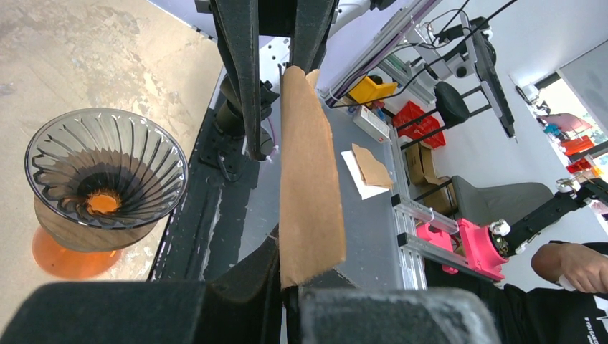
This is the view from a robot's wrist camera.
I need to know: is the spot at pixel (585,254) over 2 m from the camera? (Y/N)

N.

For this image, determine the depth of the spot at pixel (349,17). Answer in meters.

0.446 m from the camera.

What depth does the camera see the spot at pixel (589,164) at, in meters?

2.174 m, roughly.

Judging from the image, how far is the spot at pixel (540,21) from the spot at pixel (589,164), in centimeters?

Close to 108.4 cm.

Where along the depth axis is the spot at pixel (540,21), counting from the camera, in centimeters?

I'd say 219.1 cm.

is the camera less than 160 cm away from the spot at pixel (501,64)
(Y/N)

N.

